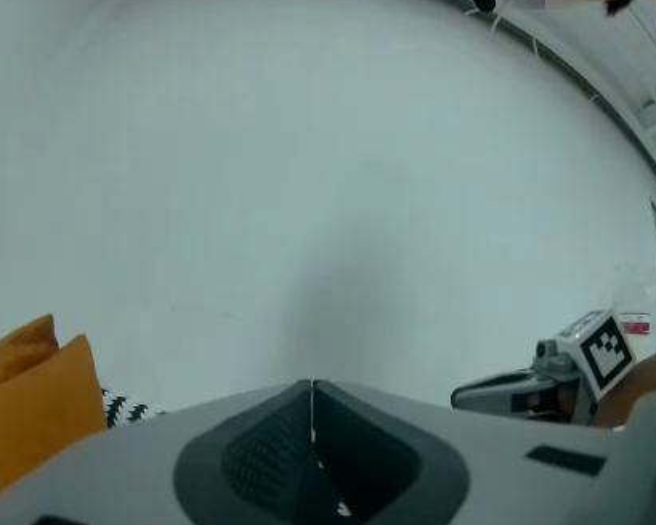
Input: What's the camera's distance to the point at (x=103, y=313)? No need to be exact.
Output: 0.50 m
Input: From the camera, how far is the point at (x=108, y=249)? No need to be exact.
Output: 0.52 m
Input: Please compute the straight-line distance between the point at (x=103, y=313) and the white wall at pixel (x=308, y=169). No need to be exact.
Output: 0.71 m
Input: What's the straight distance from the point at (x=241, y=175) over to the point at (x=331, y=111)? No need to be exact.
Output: 0.34 m
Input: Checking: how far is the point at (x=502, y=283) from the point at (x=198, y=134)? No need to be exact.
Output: 1.05 m
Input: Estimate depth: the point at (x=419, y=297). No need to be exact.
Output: 0.65 m
